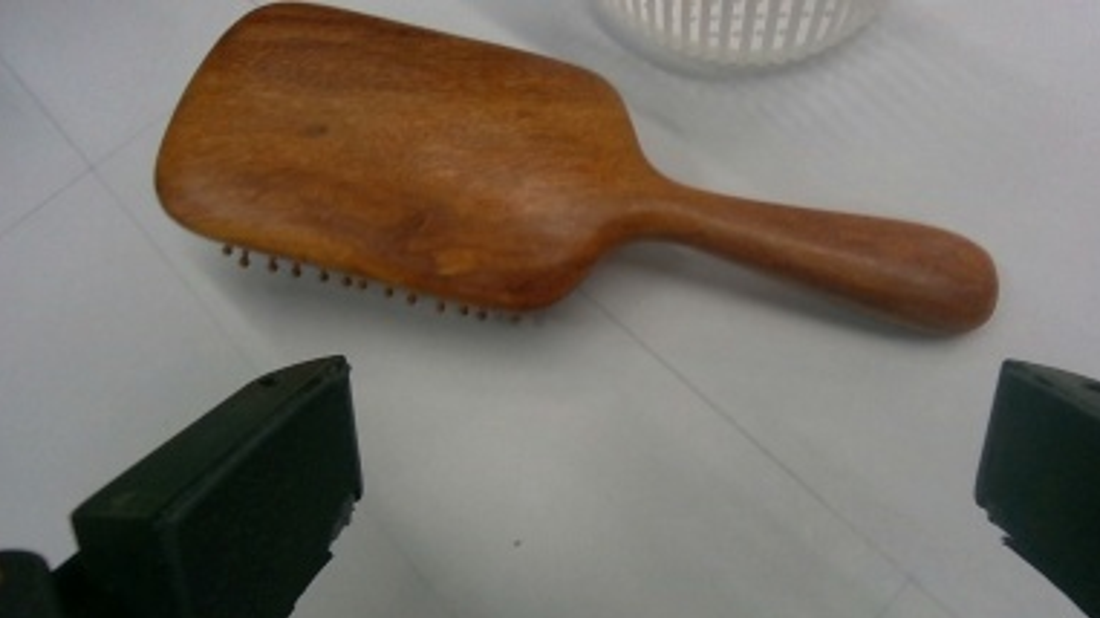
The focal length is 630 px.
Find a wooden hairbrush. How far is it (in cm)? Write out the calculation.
Location: (391, 151)
Endpoints: (178, 110), (995, 293)
Size in pixels = sqrt((995 - 178)^2 + (293 - 110)^2) = 837 px
Actual size: about 23.2 cm
Depth = focal length * actual size / size in pixels = 630 * 23.2 / 837 = 17.5 cm
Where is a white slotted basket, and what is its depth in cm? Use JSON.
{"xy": [726, 33], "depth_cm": 20.4}
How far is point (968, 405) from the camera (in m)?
0.175
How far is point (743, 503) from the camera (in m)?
0.173
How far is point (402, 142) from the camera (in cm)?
17.1
